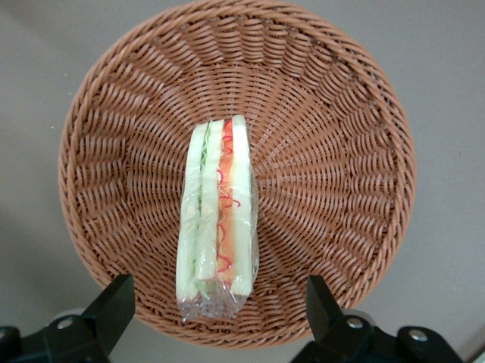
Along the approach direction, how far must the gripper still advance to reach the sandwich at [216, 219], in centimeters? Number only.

4

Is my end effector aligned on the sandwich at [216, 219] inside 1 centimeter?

no

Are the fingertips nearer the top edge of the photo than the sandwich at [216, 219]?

no

